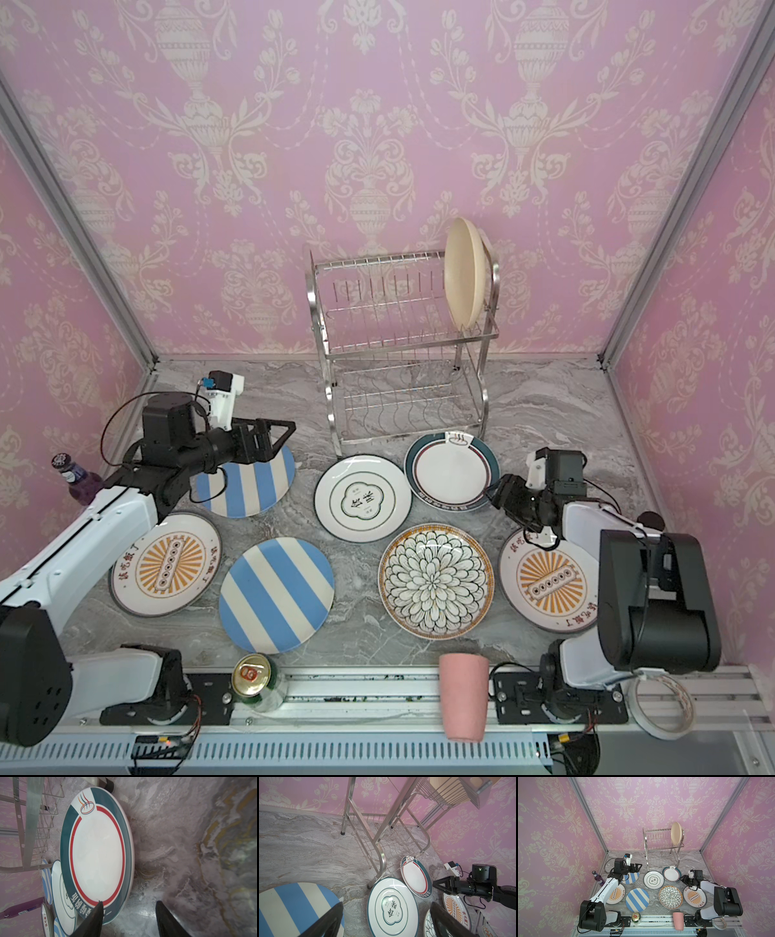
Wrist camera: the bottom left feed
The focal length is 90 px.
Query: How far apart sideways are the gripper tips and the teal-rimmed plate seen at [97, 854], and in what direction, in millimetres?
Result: left by 54 mm
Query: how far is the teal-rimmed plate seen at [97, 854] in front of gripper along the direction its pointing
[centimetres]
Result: 8.1 cm
